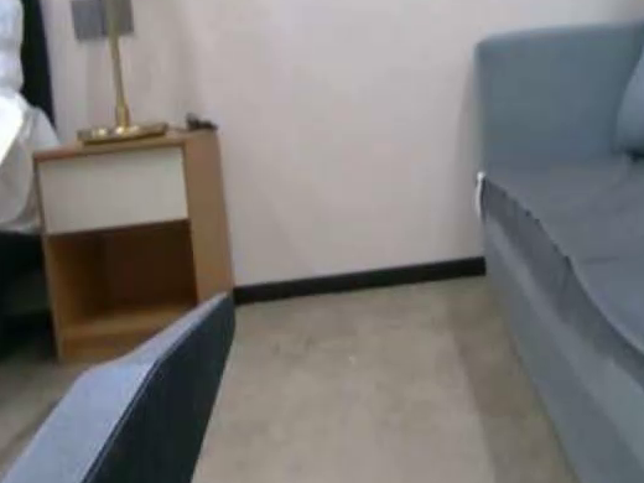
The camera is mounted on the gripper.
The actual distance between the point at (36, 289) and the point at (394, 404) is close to 127 centimetres.
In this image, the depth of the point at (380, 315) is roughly 177 centimetres.
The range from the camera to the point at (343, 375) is 144 centimetres.
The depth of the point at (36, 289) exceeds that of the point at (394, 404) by 76 centimetres.
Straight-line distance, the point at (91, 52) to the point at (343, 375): 113 centimetres.
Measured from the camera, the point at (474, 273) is 197 centimetres away.
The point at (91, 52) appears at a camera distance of 198 centimetres.
